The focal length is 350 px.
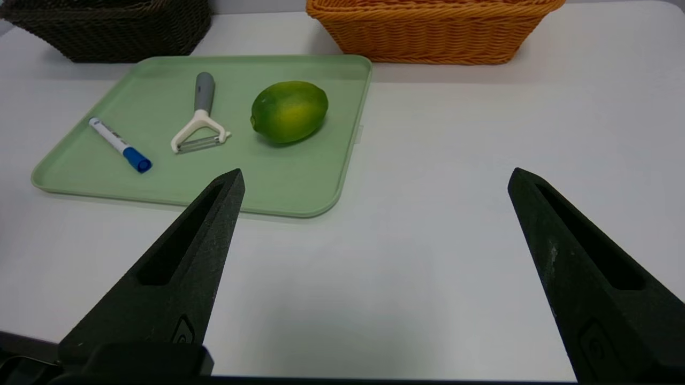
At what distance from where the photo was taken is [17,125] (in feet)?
1.624

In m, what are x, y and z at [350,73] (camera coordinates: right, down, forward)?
(0.007, -0.164, 0.468)

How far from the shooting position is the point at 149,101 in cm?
48.8

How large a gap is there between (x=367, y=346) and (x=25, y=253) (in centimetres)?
36.2

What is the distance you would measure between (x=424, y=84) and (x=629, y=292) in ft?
1.327

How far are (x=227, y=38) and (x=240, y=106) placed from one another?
0.677 ft

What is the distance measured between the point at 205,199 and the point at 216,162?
12.50 inches

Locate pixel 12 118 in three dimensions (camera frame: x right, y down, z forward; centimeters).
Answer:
(-49.3, -11.3, 51.1)

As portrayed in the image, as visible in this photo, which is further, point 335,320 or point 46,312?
point 46,312

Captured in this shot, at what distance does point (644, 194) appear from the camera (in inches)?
11.99

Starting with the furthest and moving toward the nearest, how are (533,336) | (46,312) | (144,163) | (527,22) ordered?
(144,163) > (527,22) > (46,312) > (533,336)

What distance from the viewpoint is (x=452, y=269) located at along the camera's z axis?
28.6 cm

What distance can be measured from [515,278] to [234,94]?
1.325 ft

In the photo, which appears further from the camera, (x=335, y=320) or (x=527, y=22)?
(x=527, y=22)

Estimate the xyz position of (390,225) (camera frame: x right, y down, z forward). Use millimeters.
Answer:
(42, 29, 318)

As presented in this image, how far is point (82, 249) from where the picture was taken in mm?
347

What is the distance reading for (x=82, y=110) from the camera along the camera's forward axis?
0.502m

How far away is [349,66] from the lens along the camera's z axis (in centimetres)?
47.7

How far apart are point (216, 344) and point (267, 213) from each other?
0.411 feet

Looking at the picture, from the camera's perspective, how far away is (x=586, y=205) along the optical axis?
30.6 cm

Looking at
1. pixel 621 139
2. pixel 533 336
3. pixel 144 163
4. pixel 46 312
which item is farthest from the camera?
pixel 144 163

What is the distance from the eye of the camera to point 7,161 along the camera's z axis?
448 mm
